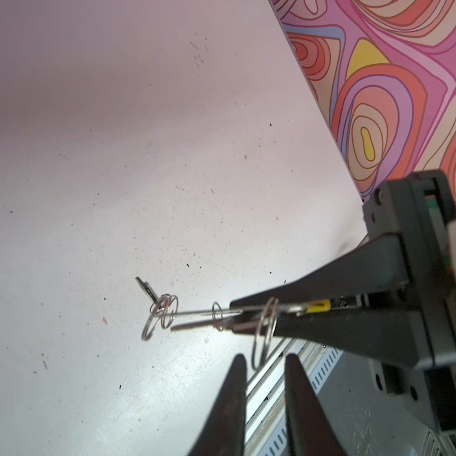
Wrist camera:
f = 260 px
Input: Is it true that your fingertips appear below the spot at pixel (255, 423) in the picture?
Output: Nope.
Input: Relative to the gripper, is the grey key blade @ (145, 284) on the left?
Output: Yep.
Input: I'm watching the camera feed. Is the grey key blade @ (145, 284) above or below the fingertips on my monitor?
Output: Above.
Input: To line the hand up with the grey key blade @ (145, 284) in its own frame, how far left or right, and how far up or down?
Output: Left by 17.0cm / down by 15.8cm.
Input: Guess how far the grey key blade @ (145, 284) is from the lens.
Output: Approx. 37.8cm.
